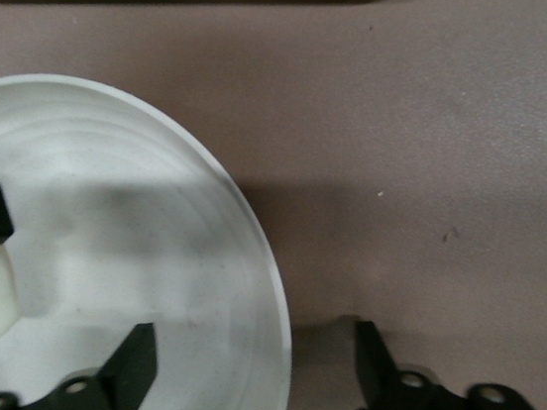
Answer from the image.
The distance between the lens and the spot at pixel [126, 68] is 165 millimeters.
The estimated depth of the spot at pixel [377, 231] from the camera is 151 millimeters.
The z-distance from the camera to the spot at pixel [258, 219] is 160 millimeters.
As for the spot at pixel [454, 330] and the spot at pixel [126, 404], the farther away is the spot at pixel [454, 330].
